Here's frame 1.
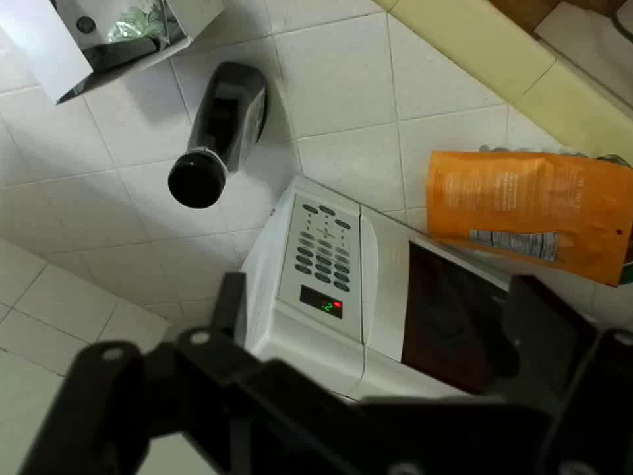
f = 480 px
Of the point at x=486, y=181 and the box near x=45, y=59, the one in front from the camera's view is the box near x=45, y=59.
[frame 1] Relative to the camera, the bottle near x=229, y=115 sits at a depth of 40.7 cm.
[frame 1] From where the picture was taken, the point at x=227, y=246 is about 62.0 cm away.
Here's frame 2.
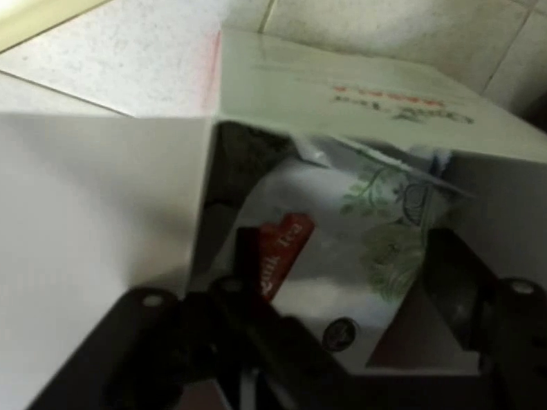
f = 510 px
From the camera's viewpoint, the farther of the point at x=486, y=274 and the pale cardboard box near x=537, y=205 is the pale cardboard box near x=537, y=205.
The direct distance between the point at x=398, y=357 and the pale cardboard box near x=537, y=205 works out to 8.1 cm.
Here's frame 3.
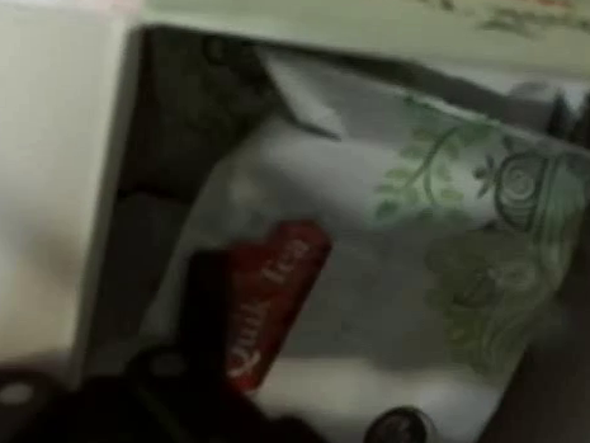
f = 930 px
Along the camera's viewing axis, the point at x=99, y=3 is 22.2 cm out.
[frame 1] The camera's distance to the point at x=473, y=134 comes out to 51.7 cm.
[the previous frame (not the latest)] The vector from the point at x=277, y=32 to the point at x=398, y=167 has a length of 8.9 cm.
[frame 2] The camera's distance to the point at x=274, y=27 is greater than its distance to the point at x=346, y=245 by 4.2 cm.
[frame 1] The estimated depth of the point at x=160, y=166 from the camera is 55.6 cm.
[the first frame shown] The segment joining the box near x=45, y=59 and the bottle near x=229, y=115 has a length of 14.6 cm.
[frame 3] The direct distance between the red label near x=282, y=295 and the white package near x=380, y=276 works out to 1.7 cm.
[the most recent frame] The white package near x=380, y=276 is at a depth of 16.1 cm.
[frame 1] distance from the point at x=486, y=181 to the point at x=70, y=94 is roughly 38.0 cm
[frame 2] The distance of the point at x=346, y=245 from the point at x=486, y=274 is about 5.4 cm.
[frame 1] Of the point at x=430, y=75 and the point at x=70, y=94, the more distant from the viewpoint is the point at x=430, y=75.
